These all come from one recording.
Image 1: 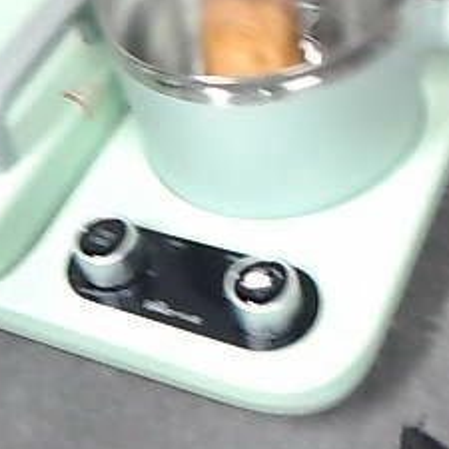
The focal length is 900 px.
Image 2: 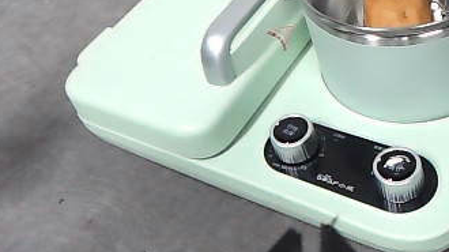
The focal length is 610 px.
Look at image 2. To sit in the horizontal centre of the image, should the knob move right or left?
Left.

